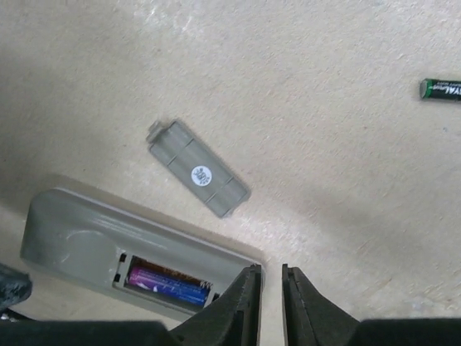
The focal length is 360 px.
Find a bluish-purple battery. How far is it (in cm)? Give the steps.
Location: (157, 282)
Endpoints: (130, 274), (206, 298)
Size in pixels = √((206 − 130)² + (298 − 274)²) = 80 px
Actual size ≈ 4.3 cm
Distance = focal length × actual size ÷ size in pixels = 360 × 4.3 ÷ 80 = 19.4 cm
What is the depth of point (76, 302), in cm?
22.3
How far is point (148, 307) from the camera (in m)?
0.201
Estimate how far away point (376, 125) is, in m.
0.189
